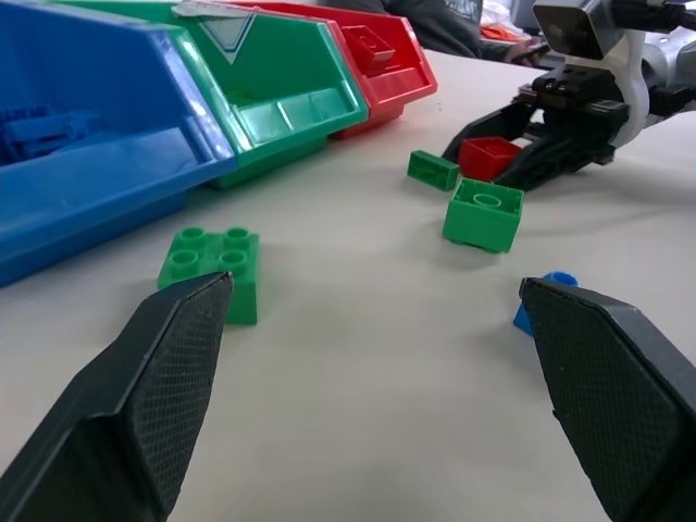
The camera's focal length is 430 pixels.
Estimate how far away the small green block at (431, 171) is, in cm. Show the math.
True size ≈ 1.7 cm
Edges: (427, 183), (438, 157)
Size in pixels = √((438 - 427)² + (183 - 157)²) = 28 px
Depth = focal length · true size / size in pixels = 430 · 1.7 / 28 = 26.1 cm
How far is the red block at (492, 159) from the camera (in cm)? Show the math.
True size ≈ 3.5 cm
Edges: (458, 159), (513, 159)
Size in pixels = 513 - 458 = 55 px
Depth = focal length · true size / size in pixels = 430 · 3.5 / 55 = 27.4 cm
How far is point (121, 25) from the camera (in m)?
0.19
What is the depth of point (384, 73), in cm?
32.4
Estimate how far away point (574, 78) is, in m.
0.26
